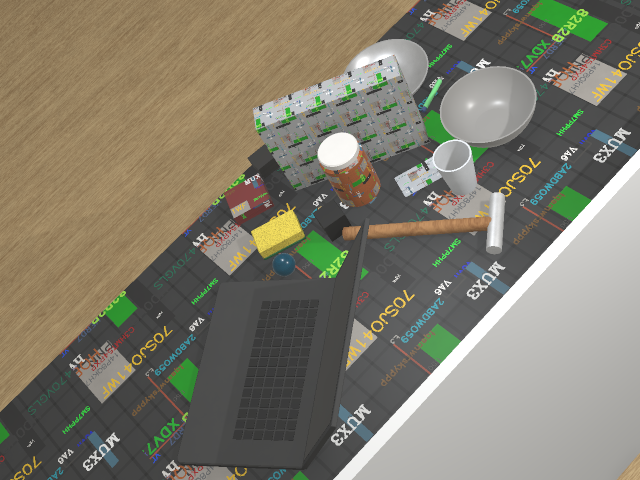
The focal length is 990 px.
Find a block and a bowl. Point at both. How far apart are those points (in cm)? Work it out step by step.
Block: at (263, 161), depth: about 195.6 cm
Bowl: at (488, 106), depth: about 186.0 cm
Offset in the image plane: about 43.9 cm
Depth offset = 195.6 - 186.0 = 9.6 cm
Distance = sqrt(offset in the image plane^2 + depth offset^2) = sqrt(43.9^2 + 9.6^2) = 44.9 cm
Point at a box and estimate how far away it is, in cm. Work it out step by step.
Location: (342, 108)
Edges: (271, 152), (413, 98)
Apparent size = sqrt((413 - 271)^2 + (152 - 98)^2) = 152 px
Physical size: about 27.8 cm
Depth = focal length * physical size / apparent size = 990 * 27.8 / 152 = 181.1 cm
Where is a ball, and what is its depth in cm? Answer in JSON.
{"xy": [283, 264], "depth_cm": 179.0}
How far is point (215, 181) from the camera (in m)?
2.904
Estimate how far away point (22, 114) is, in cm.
340.6
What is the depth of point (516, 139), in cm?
180.3
